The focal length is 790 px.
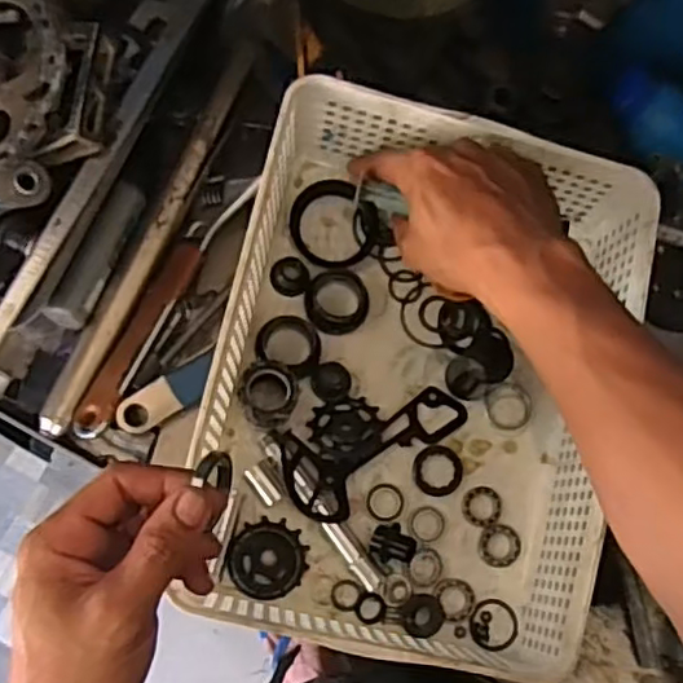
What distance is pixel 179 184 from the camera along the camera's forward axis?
1.849ft

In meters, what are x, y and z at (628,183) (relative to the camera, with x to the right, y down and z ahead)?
(0.185, -0.098, 0.520)

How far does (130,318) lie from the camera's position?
0.556 m

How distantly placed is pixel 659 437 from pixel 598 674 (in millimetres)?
261

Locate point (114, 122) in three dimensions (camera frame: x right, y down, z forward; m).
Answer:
(-0.134, -0.125, 0.496)

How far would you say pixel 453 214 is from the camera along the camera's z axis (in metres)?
0.451

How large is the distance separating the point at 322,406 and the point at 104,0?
0.298m

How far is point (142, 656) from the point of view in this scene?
337 mm

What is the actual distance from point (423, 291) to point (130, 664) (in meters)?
0.330

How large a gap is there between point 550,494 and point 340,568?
0.501ft

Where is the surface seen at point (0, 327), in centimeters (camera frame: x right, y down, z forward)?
(-19.5, -0.4, 46.3)

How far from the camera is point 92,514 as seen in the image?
0.348m

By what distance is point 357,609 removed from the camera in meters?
0.497

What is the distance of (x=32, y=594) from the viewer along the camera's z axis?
0.326 meters

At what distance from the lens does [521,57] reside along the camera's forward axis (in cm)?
62.1

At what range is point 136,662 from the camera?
0.332 meters
